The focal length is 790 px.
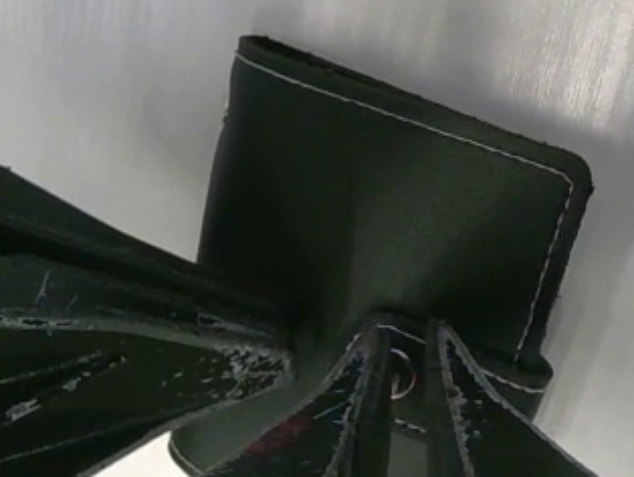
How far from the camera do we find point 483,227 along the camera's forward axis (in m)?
0.147

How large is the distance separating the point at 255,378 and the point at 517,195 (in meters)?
0.064

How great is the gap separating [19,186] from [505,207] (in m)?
0.087

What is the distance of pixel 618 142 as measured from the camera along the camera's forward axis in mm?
140

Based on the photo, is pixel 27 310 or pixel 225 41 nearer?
pixel 27 310

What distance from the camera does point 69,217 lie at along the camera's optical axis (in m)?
0.150

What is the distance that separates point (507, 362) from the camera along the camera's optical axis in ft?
0.500

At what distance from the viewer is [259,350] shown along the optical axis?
157mm

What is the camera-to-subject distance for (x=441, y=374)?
116mm

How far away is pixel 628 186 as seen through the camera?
0.141m

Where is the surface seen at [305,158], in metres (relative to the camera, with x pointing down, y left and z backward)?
(-0.016, 0.002, -0.162)

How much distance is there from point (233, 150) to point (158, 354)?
0.048 m

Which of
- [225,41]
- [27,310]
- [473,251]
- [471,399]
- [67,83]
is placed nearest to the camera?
[471,399]

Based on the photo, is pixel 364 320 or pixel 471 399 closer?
pixel 471 399

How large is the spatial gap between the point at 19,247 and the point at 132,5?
2.91 inches

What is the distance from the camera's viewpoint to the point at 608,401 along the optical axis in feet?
0.505

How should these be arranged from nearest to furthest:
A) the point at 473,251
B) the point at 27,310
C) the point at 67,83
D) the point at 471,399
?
the point at 471,399, the point at 27,310, the point at 473,251, the point at 67,83

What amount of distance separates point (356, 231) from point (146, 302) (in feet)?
0.139

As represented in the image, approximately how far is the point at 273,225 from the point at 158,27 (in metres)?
0.056

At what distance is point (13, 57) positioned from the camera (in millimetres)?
216

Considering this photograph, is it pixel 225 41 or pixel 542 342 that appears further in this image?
pixel 225 41

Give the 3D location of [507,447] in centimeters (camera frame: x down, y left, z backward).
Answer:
(2.4, -2.1, -8.7)

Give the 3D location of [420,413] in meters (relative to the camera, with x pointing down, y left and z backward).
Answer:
(0.036, -0.022, -0.164)
